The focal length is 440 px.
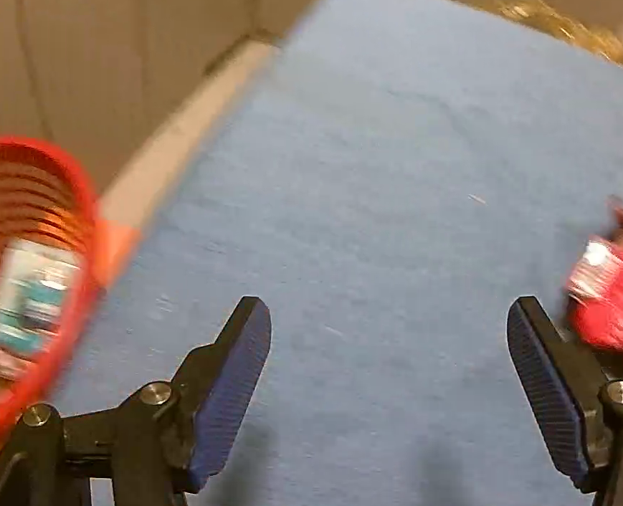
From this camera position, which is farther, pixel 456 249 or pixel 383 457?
pixel 456 249

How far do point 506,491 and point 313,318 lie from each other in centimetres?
11.5

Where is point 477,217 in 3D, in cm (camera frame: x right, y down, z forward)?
(9.8, -2.0, 24.7)

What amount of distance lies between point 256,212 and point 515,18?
97.5 cm

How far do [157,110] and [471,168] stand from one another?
1178 mm

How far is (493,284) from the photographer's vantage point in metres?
0.219

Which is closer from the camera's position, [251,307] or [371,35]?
[251,307]

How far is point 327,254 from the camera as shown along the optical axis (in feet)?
0.727

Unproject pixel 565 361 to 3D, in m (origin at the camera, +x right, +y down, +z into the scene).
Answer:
(0.052, 0.025, 0.080)

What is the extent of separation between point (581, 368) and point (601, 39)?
0.992 meters

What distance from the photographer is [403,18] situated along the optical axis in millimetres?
410

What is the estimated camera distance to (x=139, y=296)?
0.635ft

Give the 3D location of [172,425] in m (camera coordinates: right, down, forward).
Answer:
(-0.027, 0.033, 0.077)

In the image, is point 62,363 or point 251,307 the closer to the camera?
point 251,307

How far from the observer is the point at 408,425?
0.172 meters

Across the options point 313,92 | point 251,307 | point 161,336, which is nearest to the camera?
point 251,307

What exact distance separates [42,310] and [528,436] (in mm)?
248

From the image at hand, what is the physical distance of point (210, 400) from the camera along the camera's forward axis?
0.272 ft

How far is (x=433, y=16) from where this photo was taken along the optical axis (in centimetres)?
42.8

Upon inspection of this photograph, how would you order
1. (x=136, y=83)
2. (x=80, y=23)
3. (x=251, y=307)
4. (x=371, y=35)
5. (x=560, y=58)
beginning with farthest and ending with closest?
(x=136, y=83) → (x=80, y=23) → (x=560, y=58) → (x=371, y=35) → (x=251, y=307)

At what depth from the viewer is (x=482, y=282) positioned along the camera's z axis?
21.9 cm

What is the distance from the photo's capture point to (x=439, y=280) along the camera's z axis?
8.58 inches

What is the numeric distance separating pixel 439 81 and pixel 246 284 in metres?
0.250
